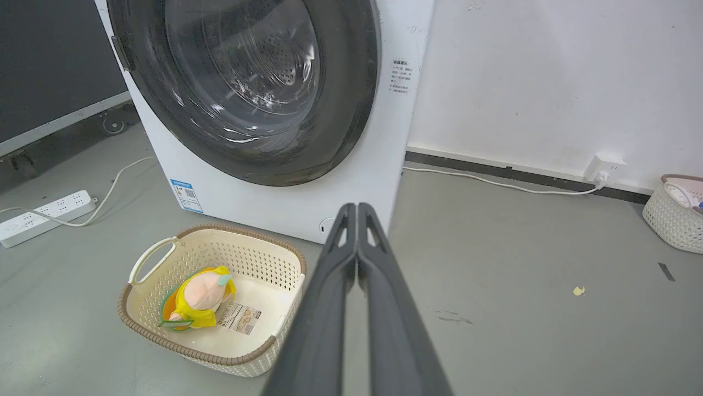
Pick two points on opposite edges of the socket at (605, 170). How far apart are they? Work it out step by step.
Actual size ~ 10.3 cm
Edge pixels: (591, 161), (616, 178)
Apparent size = sqrt((616 - 591)**2 + (178 - 161)**2) = 30 px
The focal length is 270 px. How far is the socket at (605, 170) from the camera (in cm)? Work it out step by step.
Depth = focal length * actual size / apparent size = 270 * 10.3 / 30 = 92.7 cm
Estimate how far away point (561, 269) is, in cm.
72.4
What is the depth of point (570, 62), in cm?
76.7
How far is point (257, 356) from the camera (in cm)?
40.0
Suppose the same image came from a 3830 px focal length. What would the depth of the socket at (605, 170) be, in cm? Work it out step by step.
Depth = focal length * actual size / apparent size = 3830 * 10.3 / 30 = 1315.0 cm
